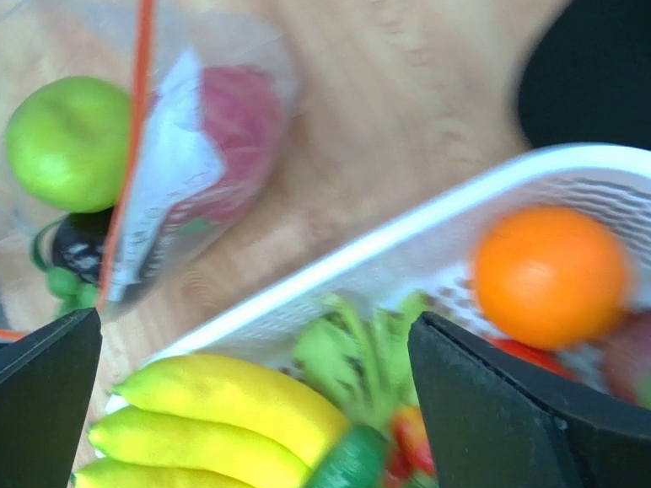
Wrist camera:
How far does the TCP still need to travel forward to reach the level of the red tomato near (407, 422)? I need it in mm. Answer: 36 mm
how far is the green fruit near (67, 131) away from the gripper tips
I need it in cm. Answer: 17.4 cm
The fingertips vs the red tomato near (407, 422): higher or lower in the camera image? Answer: higher
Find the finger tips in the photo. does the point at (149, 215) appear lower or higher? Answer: higher
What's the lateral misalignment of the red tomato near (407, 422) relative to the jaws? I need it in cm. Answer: right by 8.4 cm
